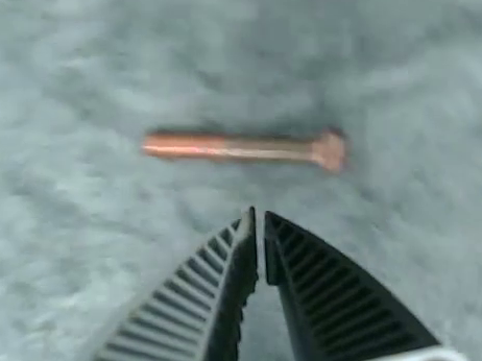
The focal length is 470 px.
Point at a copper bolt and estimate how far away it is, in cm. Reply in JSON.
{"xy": [240, 146], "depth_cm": 17.9}
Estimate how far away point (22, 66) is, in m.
0.177
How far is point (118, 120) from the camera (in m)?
0.180
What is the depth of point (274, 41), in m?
0.179
